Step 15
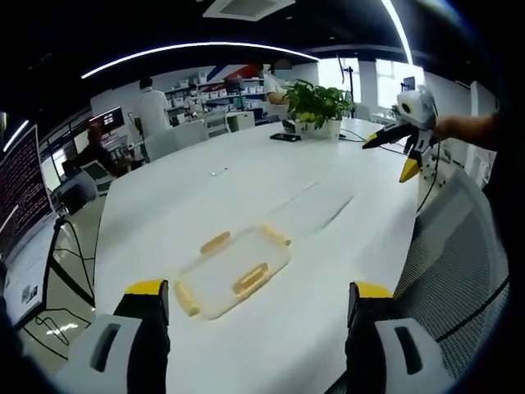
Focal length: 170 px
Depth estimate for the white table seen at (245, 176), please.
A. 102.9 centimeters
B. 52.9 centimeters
B
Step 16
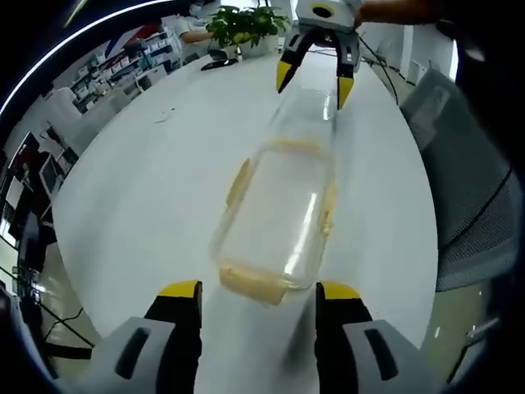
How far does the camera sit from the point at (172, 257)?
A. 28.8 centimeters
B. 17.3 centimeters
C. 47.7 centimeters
B
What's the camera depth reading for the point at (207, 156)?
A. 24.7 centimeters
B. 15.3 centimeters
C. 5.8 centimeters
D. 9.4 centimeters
A
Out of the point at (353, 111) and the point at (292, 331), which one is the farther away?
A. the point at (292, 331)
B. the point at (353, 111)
B
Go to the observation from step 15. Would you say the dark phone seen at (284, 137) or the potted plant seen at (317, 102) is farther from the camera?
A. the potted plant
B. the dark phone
B
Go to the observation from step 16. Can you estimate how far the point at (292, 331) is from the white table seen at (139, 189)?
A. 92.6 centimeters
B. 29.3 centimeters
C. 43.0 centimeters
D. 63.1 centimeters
B
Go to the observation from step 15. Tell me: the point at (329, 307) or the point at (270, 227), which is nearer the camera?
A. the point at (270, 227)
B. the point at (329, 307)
B
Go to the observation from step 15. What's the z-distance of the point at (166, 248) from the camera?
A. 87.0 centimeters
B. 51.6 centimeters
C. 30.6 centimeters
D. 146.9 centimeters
C
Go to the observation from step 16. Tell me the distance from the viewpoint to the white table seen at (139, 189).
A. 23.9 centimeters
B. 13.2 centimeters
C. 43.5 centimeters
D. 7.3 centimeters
A
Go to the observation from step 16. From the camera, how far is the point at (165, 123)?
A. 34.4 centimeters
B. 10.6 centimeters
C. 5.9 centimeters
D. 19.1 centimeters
A
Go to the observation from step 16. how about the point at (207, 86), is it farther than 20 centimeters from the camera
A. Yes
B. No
A
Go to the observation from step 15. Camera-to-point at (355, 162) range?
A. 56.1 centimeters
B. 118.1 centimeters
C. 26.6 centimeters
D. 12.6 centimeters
A
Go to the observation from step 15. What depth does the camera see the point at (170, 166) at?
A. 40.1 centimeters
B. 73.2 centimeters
B
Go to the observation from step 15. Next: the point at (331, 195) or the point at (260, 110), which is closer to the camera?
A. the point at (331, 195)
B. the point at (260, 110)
A
